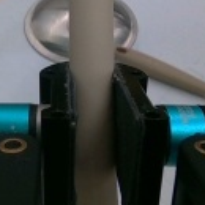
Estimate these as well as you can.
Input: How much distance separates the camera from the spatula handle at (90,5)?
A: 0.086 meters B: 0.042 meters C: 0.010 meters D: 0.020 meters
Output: A: 0.086 meters
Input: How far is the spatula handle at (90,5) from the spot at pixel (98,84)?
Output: 0.020 meters
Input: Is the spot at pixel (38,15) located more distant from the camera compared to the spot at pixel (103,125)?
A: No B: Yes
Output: B: Yes
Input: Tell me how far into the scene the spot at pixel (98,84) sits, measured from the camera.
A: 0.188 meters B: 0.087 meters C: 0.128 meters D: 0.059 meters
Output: B: 0.087 meters
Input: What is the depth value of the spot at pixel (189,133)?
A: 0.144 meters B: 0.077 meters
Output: B: 0.077 meters
